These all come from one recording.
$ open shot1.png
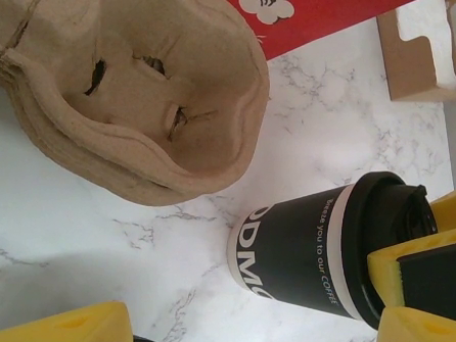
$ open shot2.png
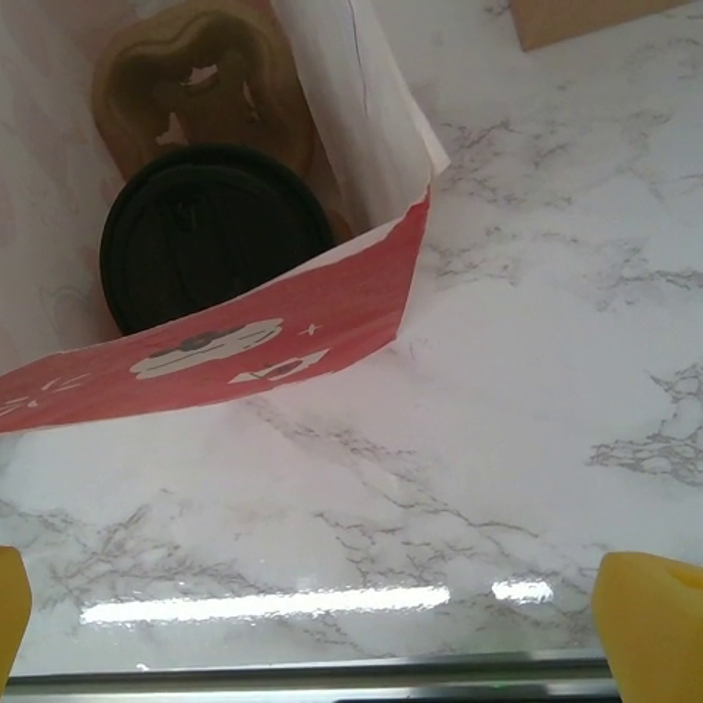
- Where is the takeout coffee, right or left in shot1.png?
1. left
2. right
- 2. right
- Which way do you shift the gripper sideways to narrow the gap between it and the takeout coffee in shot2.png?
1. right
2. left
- 2. left
